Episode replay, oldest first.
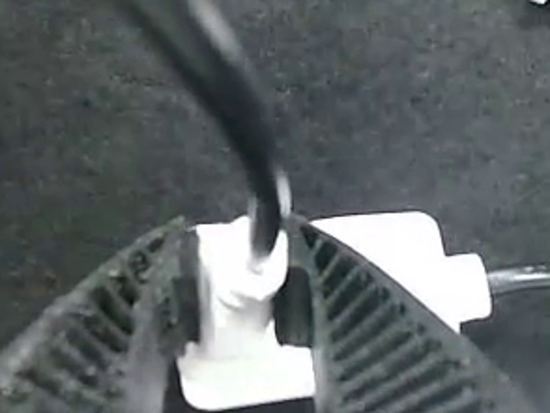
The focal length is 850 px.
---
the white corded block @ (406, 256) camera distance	0.15 m
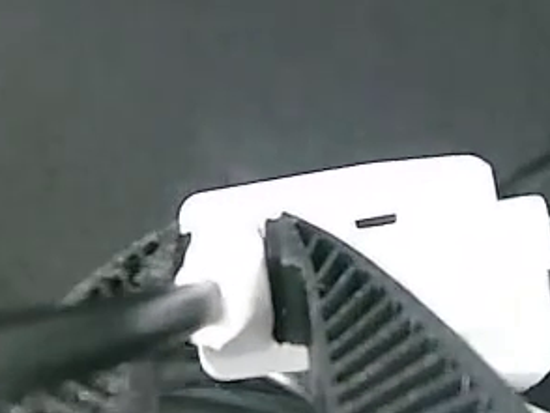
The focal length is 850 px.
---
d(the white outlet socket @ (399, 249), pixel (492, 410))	0.05 m
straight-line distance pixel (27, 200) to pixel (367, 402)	0.15 m
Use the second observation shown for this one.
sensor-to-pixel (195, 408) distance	0.20 m
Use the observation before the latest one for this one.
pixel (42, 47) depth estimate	0.18 m
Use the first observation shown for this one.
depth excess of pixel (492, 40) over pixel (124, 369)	0.09 m
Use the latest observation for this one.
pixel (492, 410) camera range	0.09 m
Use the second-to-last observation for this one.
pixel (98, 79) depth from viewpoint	0.18 m
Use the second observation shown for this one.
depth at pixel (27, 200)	0.22 m
